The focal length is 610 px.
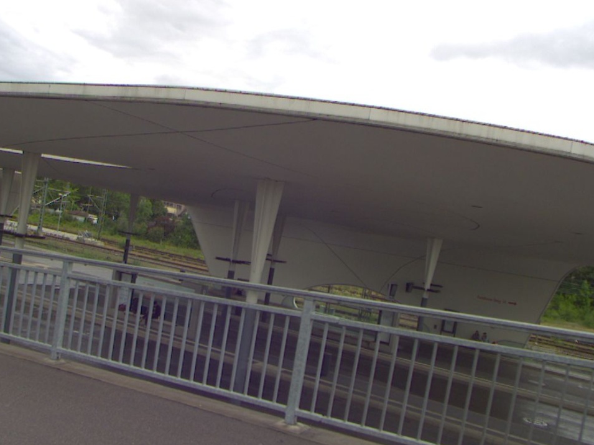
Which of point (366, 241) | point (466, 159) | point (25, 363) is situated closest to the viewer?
point (466, 159)

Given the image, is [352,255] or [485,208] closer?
[485,208]

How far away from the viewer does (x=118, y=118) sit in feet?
42.9

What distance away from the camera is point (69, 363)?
806 inches

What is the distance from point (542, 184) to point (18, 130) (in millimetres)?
12708

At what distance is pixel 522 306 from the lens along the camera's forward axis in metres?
42.7

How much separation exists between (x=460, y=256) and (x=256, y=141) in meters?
34.1

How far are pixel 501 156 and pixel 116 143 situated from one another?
28.3 feet

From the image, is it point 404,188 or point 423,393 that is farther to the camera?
point 423,393

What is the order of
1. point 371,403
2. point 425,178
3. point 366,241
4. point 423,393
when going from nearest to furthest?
point 425,178
point 371,403
point 423,393
point 366,241

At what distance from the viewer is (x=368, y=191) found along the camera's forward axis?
50.3 feet

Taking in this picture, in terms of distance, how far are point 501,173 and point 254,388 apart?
13137 mm

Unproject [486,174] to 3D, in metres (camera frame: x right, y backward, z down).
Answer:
(3.57, -12.41, -0.86)

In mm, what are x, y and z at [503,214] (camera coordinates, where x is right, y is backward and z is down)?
(4959, -15810, -150)

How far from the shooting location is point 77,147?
1617 cm

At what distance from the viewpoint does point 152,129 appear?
13.1 metres

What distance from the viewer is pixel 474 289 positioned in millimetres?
43996

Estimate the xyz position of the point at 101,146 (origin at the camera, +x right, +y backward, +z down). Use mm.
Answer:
(-5015, -15399, -1873)

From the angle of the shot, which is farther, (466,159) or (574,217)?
(574,217)

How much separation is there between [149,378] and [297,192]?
8395 mm

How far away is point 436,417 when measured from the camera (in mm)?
22310

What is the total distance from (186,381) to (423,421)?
8531 millimetres

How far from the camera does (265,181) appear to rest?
1633 centimetres
